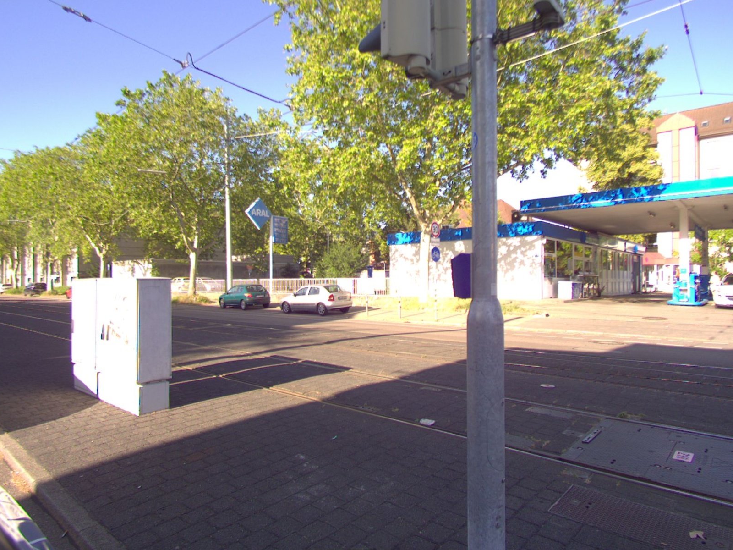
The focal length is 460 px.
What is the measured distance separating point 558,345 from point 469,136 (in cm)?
891

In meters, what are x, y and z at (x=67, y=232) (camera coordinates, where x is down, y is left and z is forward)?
(-3.95, 28.56, 43.39)

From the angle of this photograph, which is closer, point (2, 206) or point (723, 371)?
point (723, 371)

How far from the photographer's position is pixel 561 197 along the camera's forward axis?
72.0ft

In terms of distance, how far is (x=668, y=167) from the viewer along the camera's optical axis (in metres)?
50.2

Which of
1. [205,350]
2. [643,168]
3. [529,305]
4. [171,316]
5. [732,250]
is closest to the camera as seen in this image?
[171,316]

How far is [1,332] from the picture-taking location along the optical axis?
13296 millimetres

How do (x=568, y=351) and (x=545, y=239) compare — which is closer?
(x=568, y=351)

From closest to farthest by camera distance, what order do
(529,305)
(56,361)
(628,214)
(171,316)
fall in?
(171,316)
(56,361)
(529,305)
(628,214)

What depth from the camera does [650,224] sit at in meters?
28.4

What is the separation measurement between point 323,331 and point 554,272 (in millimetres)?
16251

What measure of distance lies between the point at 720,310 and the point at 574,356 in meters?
14.8

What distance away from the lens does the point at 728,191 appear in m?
17.9

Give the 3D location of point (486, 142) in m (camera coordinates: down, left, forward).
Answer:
(-0.52, -0.49, 1.86)

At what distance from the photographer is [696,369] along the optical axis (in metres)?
6.89

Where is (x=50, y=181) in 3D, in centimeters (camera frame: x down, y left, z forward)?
(-804, 2808, 4034)

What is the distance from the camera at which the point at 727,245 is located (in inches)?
1561

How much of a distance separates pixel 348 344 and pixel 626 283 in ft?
114

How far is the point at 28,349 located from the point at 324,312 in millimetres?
12763

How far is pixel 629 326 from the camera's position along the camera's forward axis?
573 inches

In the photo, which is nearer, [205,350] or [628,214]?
[205,350]

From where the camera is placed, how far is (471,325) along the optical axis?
53.5 ft

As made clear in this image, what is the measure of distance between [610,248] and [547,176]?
50.3 feet
